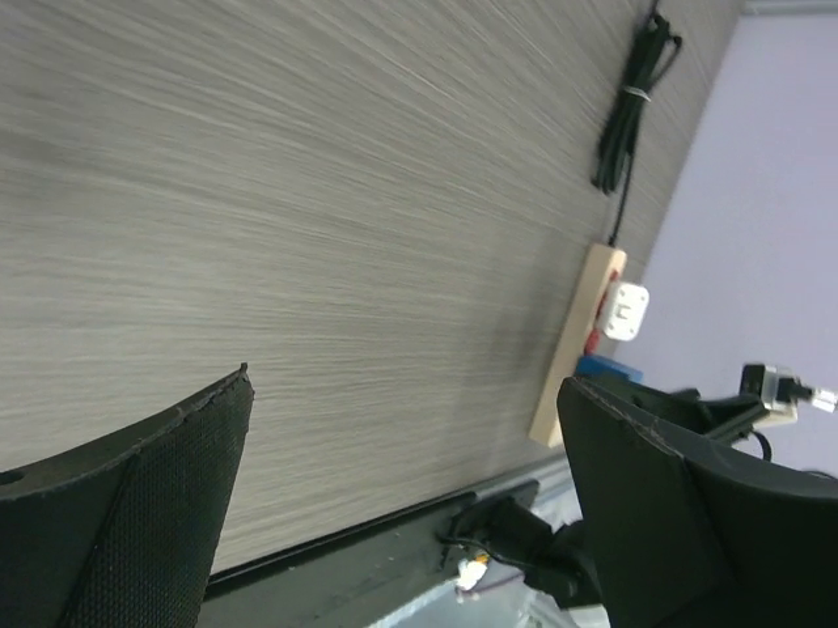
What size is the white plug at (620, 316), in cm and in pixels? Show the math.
Actual size ≈ 6.5 cm
Edges: (613, 339), (631, 284)
Size in the image = √((631 - 613)² + (339 - 284)²) = 58 px
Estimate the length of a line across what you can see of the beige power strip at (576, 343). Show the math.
Actual size ≈ 24.8 cm
Edges: (542, 444), (610, 247)
Size in the image = √((610 - 542)² + (444 - 247)²) = 208 px
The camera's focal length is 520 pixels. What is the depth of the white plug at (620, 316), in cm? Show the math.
Depth = focal length × actual size / size in the image = 520 × 6.5 / 58 = 58.3 cm
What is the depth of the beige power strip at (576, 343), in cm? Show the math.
Depth = focal length × actual size / size in the image = 520 × 24.8 / 208 = 62.0 cm
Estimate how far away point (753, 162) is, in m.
0.721
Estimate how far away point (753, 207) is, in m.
0.718
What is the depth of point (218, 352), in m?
0.272
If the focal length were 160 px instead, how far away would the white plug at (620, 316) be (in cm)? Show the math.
Depth = focal length × actual size / size in the image = 160 × 6.5 / 58 = 17.9 cm
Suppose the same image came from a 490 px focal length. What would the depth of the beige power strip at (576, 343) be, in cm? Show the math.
Depth = focal length × actual size / size in the image = 490 × 24.8 / 208 = 58.4 cm
